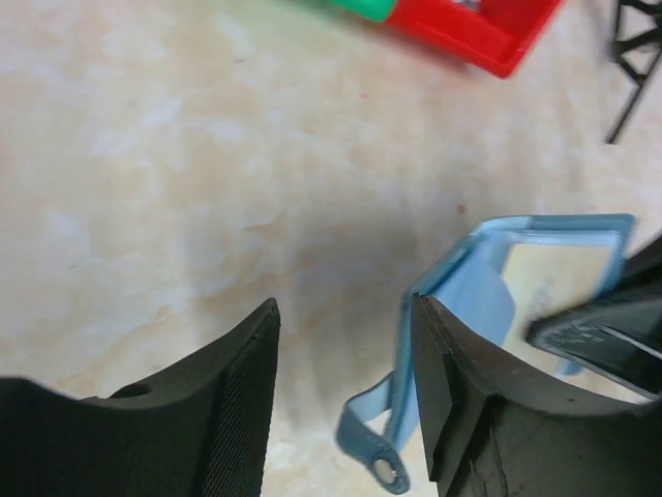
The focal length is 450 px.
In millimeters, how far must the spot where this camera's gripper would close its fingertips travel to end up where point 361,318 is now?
124

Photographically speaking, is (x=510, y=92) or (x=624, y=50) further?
(x=624, y=50)

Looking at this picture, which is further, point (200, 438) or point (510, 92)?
point (510, 92)

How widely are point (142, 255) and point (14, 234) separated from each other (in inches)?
1.92

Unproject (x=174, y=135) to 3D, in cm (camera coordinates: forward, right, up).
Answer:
(22.5, -7.7, 5.6)

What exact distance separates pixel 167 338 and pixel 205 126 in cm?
10.7

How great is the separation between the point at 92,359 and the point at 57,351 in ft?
0.045

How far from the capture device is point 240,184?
0.240 meters

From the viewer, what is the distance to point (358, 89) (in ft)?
0.949

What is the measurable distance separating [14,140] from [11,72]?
2.9 centimetres

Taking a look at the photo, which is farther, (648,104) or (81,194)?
(648,104)

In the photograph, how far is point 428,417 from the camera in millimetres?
122

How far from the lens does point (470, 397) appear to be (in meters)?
0.081

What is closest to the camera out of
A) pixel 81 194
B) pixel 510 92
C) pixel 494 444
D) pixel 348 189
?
pixel 494 444

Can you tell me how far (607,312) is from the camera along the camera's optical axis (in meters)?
0.222

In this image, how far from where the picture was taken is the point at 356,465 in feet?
0.845

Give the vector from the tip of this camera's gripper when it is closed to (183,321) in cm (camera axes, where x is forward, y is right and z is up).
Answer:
(6.8, -7.7, -1.6)

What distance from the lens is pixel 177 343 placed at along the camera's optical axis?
215 millimetres

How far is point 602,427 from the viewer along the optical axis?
42mm

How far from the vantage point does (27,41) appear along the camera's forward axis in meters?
0.196

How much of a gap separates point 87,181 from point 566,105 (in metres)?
0.420

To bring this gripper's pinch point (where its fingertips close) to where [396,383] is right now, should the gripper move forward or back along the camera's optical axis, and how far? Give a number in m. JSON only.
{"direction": "forward", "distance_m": 0.022}

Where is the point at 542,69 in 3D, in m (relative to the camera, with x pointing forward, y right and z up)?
(0.409, 0.199, 0.168)

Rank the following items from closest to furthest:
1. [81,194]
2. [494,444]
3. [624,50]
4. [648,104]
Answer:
[494,444] < [81,194] < [624,50] < [648,104]

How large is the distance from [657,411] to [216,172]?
222 mm

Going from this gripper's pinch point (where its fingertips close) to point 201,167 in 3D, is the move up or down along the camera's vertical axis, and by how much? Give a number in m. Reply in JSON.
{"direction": "up", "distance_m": 0.060}

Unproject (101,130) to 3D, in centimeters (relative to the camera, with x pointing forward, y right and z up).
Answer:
(20.8, -10.4, 5.4)
